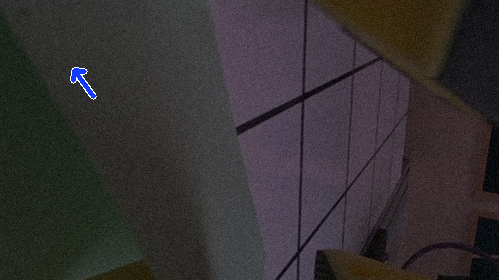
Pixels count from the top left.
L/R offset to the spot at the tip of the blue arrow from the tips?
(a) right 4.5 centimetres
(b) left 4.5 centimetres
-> b
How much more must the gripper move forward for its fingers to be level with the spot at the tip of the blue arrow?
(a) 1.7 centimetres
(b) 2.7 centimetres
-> b
